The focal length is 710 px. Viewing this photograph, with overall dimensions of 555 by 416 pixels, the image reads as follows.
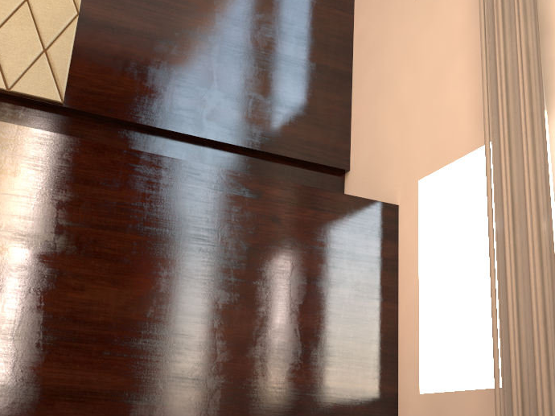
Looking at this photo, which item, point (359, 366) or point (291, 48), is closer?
point (359, 366)

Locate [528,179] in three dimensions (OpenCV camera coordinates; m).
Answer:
(1.04, -0.12, 2.95)

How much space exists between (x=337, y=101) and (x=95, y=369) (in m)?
2.51

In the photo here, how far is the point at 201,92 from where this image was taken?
4425mm

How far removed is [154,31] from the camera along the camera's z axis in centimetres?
441

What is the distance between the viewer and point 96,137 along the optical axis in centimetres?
414

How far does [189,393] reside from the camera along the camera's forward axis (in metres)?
3.29

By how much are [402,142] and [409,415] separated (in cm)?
153

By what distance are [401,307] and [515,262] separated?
3.24 feet

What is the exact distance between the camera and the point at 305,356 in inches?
141

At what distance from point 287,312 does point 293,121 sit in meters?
1.51

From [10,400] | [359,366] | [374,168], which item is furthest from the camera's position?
[374,168]

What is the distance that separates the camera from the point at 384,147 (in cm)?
433

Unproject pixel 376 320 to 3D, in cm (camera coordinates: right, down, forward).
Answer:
(53, 60, 379)

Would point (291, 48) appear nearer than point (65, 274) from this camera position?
No

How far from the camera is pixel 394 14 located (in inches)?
178

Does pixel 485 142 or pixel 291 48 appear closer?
pixel 485 142

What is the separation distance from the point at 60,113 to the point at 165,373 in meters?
1.71

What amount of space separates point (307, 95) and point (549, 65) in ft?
6.28

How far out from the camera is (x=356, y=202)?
395cm

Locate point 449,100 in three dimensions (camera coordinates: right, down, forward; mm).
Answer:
(908, -566, 3773)

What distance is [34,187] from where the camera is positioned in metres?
3.26

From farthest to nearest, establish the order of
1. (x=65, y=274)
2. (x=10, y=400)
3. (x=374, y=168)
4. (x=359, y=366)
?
(x=374, y=168) > (x=359, y=366) > (x=65, y=274) > (x=10, y=400)
